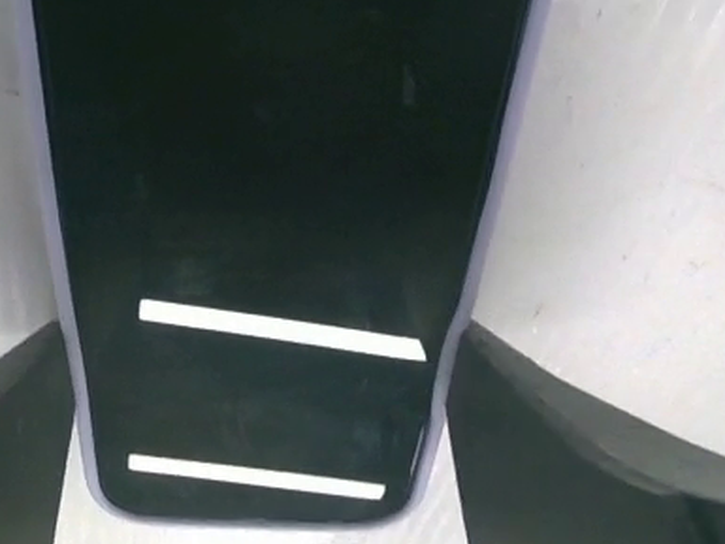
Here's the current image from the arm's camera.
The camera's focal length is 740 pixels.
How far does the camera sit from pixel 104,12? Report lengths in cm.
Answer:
About 9.4 centimetres
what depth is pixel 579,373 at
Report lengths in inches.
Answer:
About 6.4 inches
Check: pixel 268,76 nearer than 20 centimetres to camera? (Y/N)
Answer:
Y
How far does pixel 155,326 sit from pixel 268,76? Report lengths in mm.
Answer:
About 51 millimetres
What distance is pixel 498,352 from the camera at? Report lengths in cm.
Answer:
About 12.4 centimetres
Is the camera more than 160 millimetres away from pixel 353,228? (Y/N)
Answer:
N
